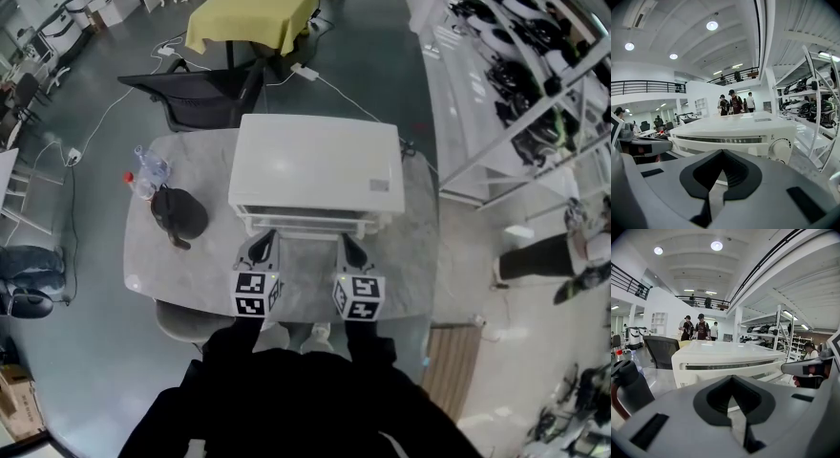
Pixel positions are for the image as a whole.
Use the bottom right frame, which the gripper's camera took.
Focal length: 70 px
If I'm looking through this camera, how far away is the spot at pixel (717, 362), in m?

0.151 m

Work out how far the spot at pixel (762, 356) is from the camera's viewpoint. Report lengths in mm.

192 mm

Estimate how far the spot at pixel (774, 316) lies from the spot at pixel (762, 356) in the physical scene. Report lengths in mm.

1475 mm

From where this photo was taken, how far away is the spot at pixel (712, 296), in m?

5.001 m

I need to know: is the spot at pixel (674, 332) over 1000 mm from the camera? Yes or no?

yes

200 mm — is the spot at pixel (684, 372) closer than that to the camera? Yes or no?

yes

